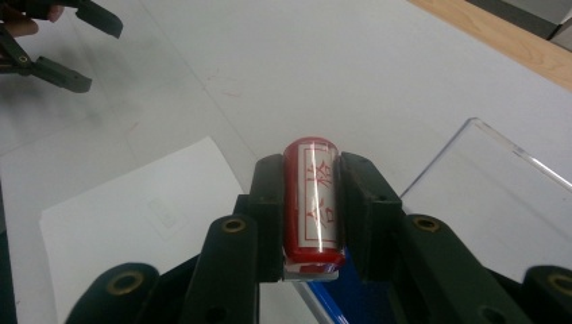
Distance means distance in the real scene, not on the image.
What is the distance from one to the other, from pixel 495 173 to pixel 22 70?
40.4cm

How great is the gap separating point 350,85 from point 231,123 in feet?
0.42

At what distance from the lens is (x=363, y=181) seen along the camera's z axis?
84mm

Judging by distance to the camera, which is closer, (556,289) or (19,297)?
(556,289)

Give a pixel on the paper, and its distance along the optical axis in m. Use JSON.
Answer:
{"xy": [123, 223], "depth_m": 0.228}

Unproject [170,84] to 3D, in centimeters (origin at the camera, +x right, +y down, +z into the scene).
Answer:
(-12.5, -8.4, 31.8)

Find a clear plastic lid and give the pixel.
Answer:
(493, 196)

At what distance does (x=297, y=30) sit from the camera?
0.36 meters

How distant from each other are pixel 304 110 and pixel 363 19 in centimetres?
17.4

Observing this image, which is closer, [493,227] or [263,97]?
[493,227]

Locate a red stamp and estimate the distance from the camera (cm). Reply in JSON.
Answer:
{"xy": [310, 203], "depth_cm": 9.2}

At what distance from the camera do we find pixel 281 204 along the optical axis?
3.04 inches

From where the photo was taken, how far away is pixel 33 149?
274 millimetres

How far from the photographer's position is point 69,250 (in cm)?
21.8

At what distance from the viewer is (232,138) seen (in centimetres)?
27.3

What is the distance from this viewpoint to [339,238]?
90 millimetres

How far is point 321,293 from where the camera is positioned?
18.3cm

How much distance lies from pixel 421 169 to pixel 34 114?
0.38 metres

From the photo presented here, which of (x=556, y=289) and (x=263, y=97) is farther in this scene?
(x=263, y=97)

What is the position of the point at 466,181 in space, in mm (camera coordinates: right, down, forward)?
(149, 17, 240)
